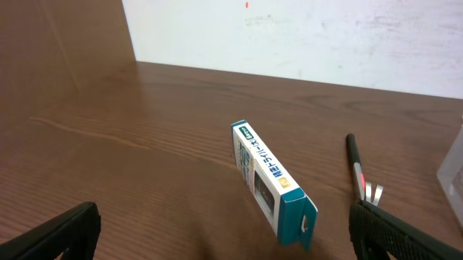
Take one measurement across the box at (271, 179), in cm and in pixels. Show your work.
Physical size ≈ 15.8 cm
Edges: (239, 121), (309, 245)
Apparent size = √((309 − 239)² + (245 − 121)²) = 142 px
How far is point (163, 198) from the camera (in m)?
0.301
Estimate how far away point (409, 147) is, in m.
0.379
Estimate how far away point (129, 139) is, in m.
0.405
